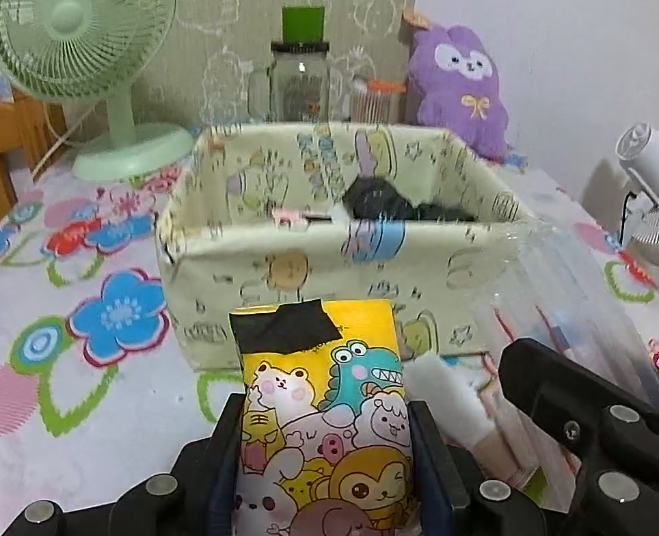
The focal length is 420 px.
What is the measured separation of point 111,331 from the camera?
0.26 meters

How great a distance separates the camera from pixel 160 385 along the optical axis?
228 millimetres

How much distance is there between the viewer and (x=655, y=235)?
2.004 feet

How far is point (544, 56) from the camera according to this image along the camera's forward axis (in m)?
0.61

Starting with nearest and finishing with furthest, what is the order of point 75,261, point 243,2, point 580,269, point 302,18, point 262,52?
point 580,269 < point 75,261 < point 302,18 < point 243,2 < point 262,52

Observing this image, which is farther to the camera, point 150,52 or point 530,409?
point 150,52

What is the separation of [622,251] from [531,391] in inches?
15.52

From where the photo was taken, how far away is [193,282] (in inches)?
7.38

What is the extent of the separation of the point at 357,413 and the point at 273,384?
0.074ft

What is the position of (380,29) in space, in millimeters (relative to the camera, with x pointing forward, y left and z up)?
(567, -78, 367)

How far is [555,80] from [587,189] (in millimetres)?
272

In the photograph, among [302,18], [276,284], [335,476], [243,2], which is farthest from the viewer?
[243,2]

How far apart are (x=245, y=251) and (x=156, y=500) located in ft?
0.42

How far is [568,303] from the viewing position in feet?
0.35

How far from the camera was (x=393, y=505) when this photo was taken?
83 mm

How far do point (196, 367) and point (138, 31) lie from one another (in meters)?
0.34

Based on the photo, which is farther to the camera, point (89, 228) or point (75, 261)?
point (89, 228)

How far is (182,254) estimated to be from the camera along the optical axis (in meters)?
0.18

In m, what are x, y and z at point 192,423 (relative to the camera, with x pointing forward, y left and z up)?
(0.209, 0.075, -0.084)

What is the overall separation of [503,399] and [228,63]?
1.909 ft

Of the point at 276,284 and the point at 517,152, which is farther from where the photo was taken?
the point at 517,152

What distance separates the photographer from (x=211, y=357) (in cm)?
22.6

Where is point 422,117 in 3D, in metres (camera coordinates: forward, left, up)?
(0.550, -0.128, 0.211)
